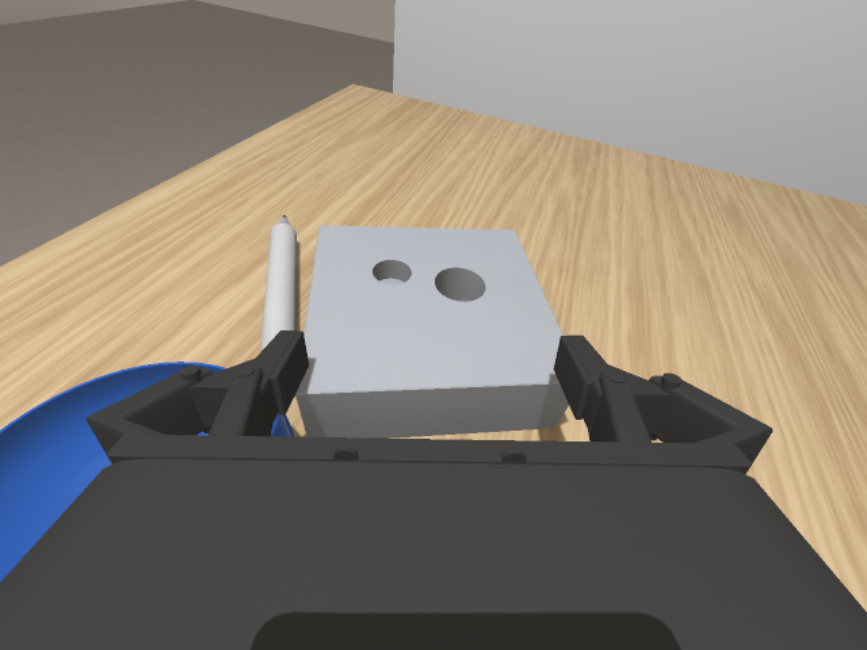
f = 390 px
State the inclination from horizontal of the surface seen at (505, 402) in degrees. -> 90
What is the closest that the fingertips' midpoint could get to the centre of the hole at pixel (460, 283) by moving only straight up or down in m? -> 0.055
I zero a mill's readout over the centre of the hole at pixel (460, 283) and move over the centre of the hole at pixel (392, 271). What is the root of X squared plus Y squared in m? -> 0.032
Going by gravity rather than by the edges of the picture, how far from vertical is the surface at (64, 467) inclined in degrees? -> 52
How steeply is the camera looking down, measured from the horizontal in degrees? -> 46
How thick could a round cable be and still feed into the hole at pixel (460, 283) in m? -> 0.024
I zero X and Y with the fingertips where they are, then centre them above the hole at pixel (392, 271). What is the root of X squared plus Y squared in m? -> 0.061
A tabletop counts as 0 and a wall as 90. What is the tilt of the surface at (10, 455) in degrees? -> 76
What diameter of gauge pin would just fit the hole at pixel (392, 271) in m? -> 0.018
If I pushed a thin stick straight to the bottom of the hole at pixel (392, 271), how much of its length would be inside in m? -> 0.012
